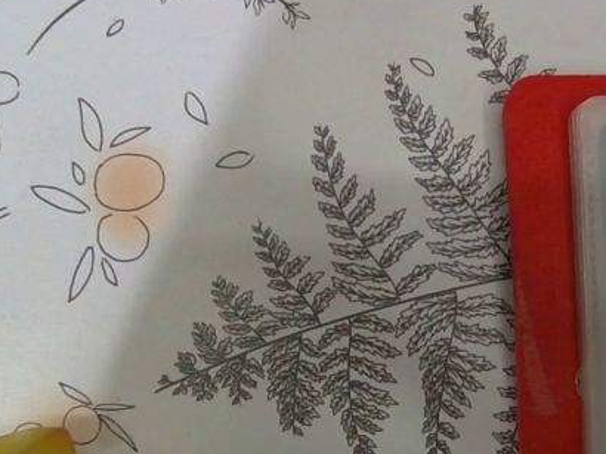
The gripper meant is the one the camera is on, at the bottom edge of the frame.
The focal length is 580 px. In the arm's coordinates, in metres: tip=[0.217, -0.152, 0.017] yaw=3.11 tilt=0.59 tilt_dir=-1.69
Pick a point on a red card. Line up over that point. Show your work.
Red card: pixel (543, 102)
Going straight down, the gripper lands at: (361, 443)
Offset right in the image ≈ 0.034 m
Offset up in the image ≈ 0.060 m
Image right, in the arm's axes = (cos(yaw), sin(yaw)) = (cos(3.11), sin(3.11)) = (-1.000, 0.032)
Image up, in the arm's axes = (-sin(yaw), cos(yaw)) = (-0.032, -1.000)
Move = offset right × image right + offset up × image up = 0.034 × (-1.000, 0.032) + 0.060 × (-0.032, -1.000) = (-0.036, -0.059) m
New position = tip + move = (0.217, -0.152) + (-0.036, -0.059) = (0.181, -0.211) m
Length of the move = √((-0.036)² + (-0.059)²) = 0.069 m
Lined up before moving (within 0.02 m)? 0.069 ≥ 0.02, so no
